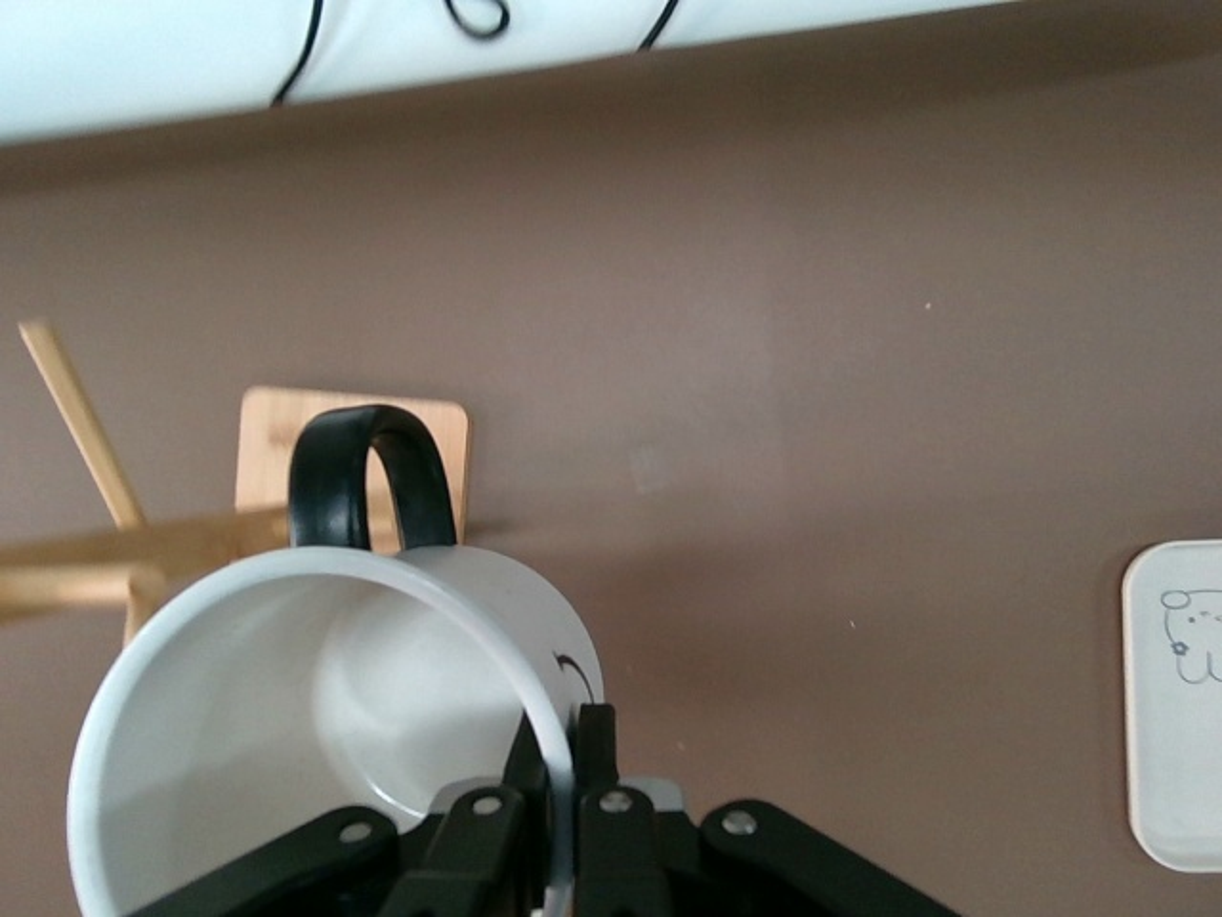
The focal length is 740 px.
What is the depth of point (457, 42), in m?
0.507
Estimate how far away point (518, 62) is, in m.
0.509
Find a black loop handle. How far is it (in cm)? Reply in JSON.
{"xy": [329, 501], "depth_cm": 15.6}
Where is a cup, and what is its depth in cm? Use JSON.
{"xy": [325, 677], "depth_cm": 20.0}
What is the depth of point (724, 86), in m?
0.503
